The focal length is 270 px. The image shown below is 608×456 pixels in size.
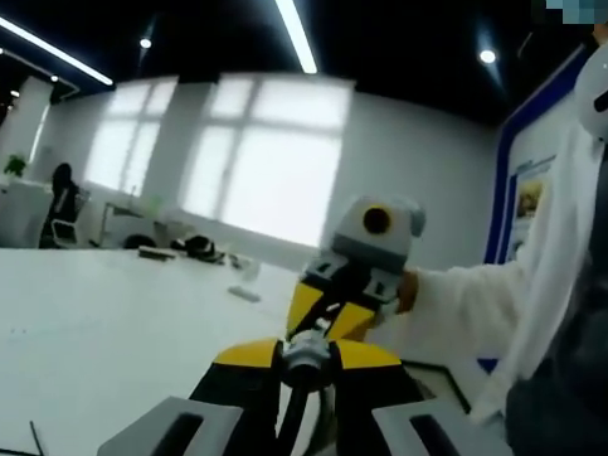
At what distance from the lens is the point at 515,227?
5.331 feet

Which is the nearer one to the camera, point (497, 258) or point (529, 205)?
point (529, 205)

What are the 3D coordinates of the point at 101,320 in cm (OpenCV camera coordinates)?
(-53.8, 25.1, 52.6)

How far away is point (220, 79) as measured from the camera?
273.0cm

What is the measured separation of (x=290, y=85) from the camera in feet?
8.438

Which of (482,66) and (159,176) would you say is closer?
(482,66)

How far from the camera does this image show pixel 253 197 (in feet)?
8.556

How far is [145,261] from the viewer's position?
46.85 inches

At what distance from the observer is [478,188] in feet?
7.166

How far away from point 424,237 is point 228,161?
2100 millimetres

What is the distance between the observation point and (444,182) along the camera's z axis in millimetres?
2256

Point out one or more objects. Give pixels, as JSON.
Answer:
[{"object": "cable gland", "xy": [307, 357]}]

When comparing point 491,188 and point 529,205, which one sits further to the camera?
point 491,188

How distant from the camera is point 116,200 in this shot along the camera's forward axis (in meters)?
2.929

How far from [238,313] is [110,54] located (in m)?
4.223

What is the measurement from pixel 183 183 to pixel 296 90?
5.293 ft

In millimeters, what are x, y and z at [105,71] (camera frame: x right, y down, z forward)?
(-3091, -2394, 2713)

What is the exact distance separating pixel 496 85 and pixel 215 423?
3000 millimetres
